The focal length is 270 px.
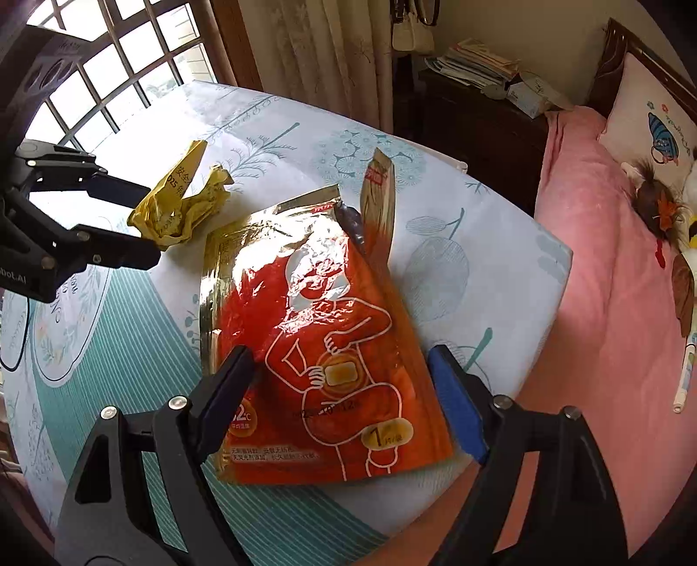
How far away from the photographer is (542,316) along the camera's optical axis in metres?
0.116

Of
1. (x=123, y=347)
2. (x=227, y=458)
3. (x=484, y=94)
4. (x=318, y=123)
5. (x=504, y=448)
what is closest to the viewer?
(x=504, y=448)

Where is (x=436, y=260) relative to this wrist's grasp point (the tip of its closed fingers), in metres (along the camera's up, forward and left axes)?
(0.043, 0.009, -0.050)

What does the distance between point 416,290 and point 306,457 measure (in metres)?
0.094

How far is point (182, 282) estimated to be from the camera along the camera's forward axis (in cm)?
14.8

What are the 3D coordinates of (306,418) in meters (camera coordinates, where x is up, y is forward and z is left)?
(-0.056, 0.092, 0.013)

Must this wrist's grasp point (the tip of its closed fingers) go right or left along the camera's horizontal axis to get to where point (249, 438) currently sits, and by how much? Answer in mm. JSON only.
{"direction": "left", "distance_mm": 39}

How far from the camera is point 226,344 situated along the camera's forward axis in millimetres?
113

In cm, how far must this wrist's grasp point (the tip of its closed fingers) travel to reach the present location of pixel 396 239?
6.5

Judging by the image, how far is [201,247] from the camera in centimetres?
15.9

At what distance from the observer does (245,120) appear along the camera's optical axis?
9.07 inches

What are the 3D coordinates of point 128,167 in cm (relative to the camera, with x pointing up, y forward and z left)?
(13.0, 23.5, 26.2)

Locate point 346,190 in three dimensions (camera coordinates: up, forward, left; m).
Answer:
(0.053, 0.167, -0.003)

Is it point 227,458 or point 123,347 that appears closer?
point 227,458

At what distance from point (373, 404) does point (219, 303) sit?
8.8 centimetres

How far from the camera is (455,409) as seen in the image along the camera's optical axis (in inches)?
3.16

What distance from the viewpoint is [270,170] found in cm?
18.5

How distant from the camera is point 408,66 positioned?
0.670 m

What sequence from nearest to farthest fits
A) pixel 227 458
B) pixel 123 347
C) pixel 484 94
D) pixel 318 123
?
1. pixel 227 458
2. pixel 123 347
3. pixel 318 123
4. pixel 484 94

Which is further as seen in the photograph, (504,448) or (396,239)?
(396,239)

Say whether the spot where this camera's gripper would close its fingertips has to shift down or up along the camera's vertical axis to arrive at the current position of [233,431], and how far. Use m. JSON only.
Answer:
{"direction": "down", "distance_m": 0.031}

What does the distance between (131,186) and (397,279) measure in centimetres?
19.1

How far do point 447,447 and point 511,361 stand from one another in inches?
2.21

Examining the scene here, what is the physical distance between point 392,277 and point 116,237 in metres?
0.149

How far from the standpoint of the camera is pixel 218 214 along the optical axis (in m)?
0.170

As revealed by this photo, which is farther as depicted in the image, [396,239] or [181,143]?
[181,143]

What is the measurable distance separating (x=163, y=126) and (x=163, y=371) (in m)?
0.332
